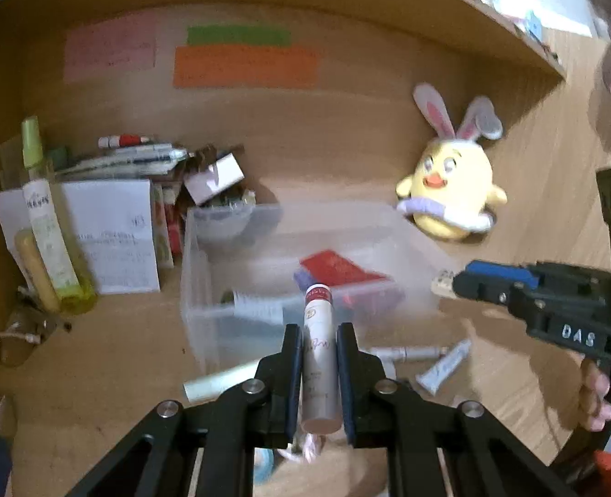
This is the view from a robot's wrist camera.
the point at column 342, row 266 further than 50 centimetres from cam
No
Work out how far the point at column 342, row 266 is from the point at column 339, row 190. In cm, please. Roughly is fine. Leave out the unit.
19
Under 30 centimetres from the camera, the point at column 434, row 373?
Yes
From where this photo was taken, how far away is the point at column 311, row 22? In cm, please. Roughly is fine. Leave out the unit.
32
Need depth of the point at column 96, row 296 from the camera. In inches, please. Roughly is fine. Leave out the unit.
11
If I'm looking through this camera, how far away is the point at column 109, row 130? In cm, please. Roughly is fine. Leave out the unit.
31
